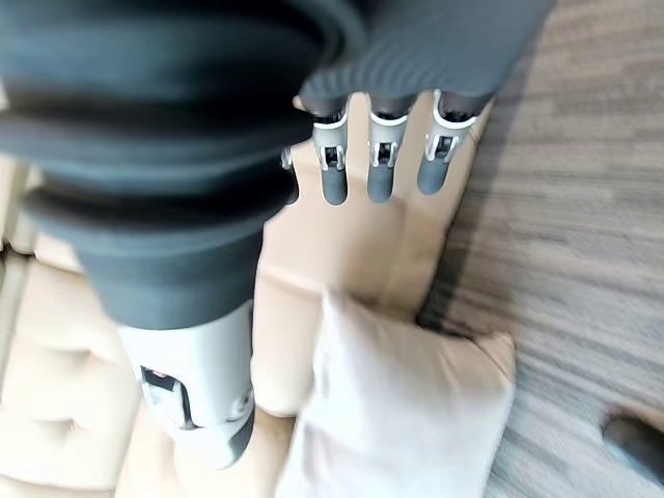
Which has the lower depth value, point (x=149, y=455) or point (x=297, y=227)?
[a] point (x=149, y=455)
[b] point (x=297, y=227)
b
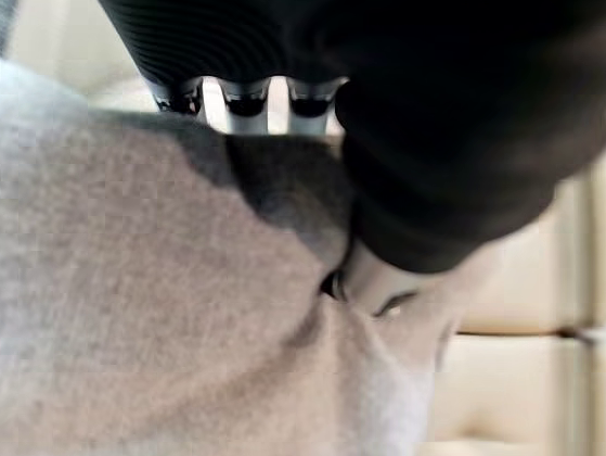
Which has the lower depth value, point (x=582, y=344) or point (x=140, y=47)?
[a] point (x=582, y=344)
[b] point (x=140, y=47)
b
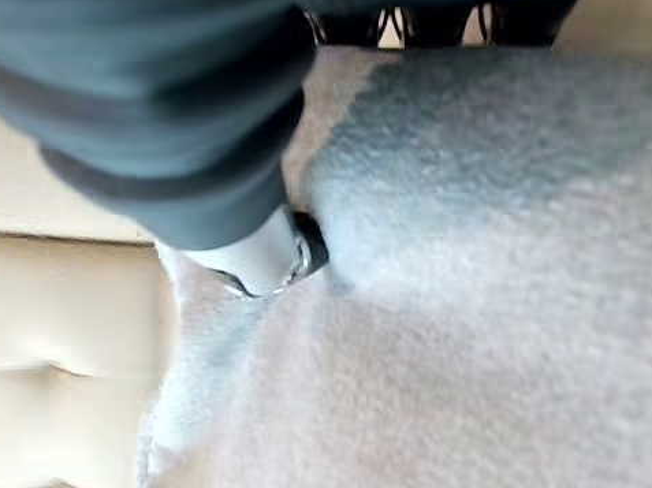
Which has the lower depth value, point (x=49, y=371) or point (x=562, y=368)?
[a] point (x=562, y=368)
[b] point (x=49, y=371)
a
